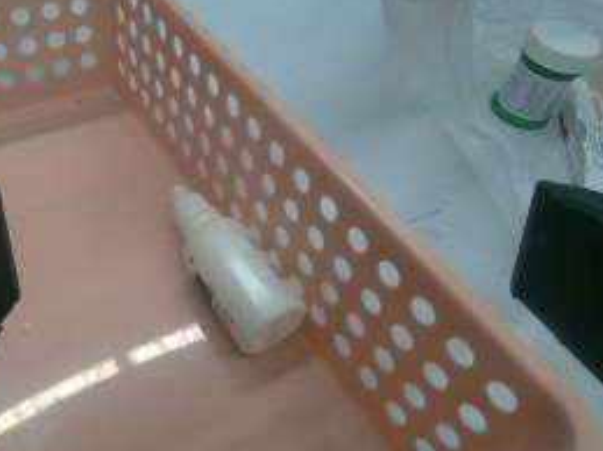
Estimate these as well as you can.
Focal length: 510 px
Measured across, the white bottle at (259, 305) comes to 25 mm.
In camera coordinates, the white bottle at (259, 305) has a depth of 187 mm.
